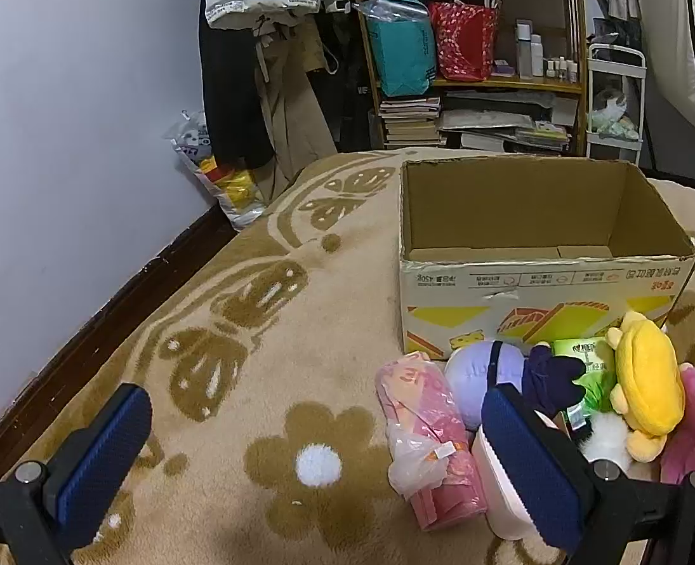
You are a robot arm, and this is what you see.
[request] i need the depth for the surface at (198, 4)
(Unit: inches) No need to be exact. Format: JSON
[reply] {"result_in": 43}
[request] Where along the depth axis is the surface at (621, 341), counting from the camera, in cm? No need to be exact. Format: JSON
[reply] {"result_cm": 23}
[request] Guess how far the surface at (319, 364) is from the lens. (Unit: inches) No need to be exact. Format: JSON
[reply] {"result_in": 13}
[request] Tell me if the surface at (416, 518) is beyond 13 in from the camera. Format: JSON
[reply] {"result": false}
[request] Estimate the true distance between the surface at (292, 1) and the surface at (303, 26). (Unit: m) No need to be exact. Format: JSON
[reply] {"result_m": 0.31}
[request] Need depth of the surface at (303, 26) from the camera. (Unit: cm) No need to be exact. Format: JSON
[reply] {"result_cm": 105}
